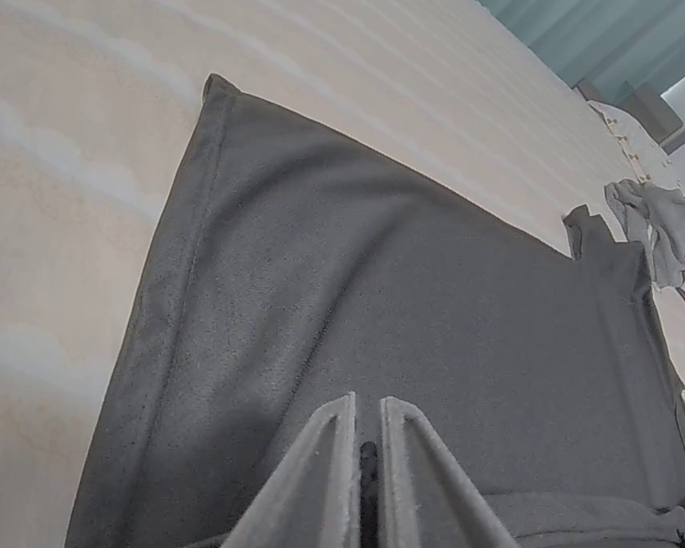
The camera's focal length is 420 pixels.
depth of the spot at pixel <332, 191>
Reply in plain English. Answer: About 9 inches from the camera.
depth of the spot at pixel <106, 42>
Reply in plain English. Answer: About 7 inches from the camera.
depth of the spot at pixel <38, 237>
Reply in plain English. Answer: About 5 inches from the camera.
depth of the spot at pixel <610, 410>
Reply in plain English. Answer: About 12 inches from the camera.
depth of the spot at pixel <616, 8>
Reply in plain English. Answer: About 50 inches from the camera.
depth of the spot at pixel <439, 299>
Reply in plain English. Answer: About 9 inches from the camera.
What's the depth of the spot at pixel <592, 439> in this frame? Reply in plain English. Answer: Somewhere near 11 inches.
